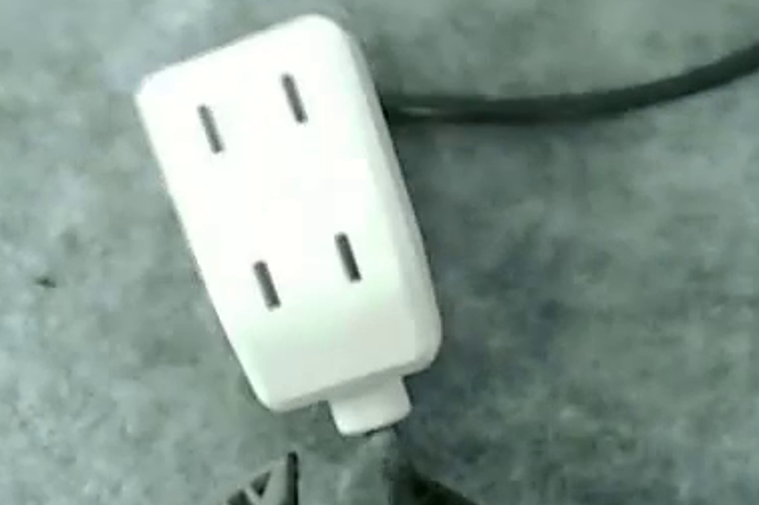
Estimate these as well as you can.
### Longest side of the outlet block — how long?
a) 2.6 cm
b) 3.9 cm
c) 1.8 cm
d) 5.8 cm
d

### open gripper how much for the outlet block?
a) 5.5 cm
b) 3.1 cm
b

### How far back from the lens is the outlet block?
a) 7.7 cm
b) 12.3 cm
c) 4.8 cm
b

